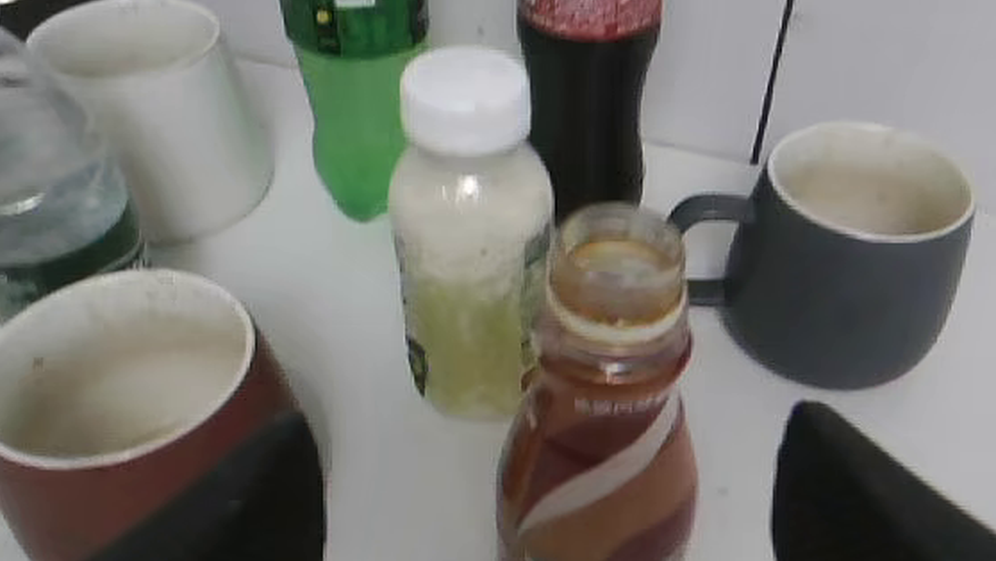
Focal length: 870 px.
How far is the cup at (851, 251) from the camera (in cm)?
32.8
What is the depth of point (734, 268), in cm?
35.8
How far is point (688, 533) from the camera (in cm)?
23.3
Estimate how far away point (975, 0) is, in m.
0.387
